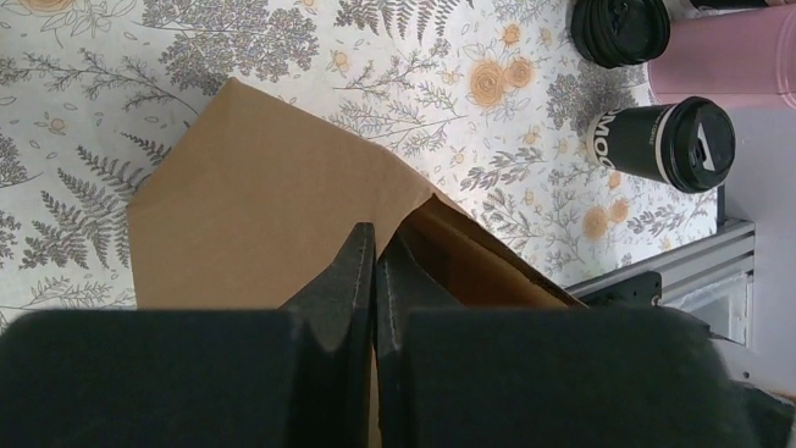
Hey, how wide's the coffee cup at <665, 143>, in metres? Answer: About 0.074m.
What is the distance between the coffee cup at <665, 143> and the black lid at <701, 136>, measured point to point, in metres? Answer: About 0.035m.
